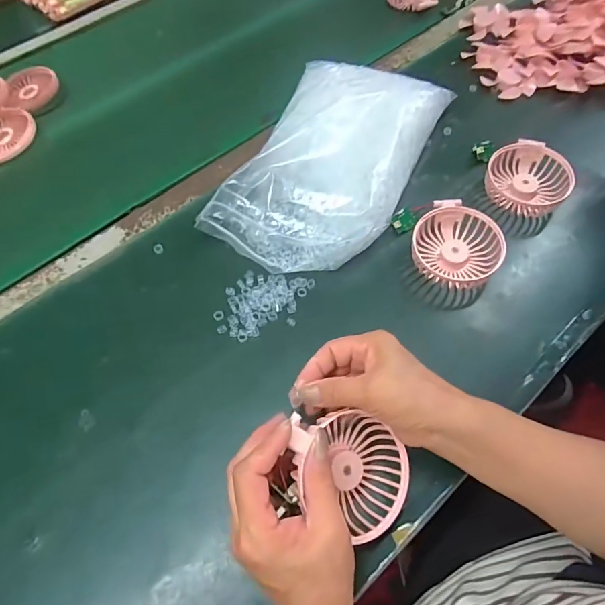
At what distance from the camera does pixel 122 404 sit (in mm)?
406

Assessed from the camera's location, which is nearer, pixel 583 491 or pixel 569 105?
pixel 583 491

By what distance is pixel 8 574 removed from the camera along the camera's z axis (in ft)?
1.134

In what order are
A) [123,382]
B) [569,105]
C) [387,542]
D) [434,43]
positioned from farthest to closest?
[434,43], [569,105], [123,382], [387,542]

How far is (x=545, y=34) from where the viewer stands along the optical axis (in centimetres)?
57.6

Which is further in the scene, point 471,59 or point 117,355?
point 471,59

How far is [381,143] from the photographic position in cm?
45.6

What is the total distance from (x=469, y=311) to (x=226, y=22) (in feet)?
2.116

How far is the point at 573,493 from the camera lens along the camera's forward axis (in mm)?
285

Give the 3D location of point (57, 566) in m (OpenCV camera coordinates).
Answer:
(-0.183, 0.197, 0.344)

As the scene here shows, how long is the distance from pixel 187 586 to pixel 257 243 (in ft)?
0.999

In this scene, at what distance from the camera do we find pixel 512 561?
38.3 cm

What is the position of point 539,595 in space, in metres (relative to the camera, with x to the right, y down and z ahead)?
(0.170, 0.208, 0.312)

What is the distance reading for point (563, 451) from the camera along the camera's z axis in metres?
0.291

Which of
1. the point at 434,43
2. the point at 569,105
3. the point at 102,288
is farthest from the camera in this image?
the point at 434,43

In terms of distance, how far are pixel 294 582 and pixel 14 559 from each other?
23.2 centimetres

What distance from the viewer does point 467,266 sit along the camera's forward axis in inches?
17.16

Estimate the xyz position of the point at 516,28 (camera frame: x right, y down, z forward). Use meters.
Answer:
(0.313, -0.401, 0.594)

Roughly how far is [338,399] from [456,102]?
451mm

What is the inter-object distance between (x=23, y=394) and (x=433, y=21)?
2.471 ft

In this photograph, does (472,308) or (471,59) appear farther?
(471,59)

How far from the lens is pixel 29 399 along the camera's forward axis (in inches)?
16.00

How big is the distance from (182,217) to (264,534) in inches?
13.73
